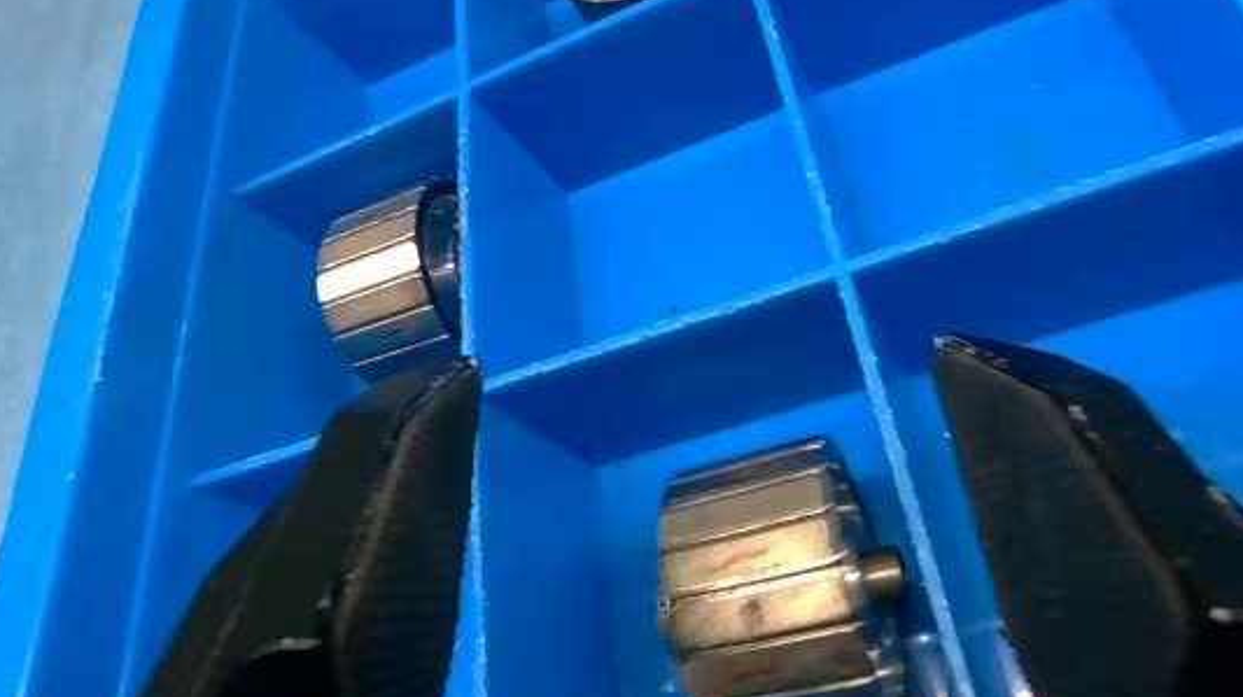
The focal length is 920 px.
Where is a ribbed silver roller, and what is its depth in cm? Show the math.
Position in the image: (784, 600)
Edge pixels: (661, 619), (904, 588)
Size in pixels = √((904 − 661)² + (619 − 588)²) = 245 px
Physical size ≈ 2.9 cm
Distance from the camera = focal length × physical size ÷ size in pixels = 920 × 2.9 ÷ 245 = 10.9 cm
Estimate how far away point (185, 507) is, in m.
0.134
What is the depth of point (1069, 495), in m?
0.075
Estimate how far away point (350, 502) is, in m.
0.073
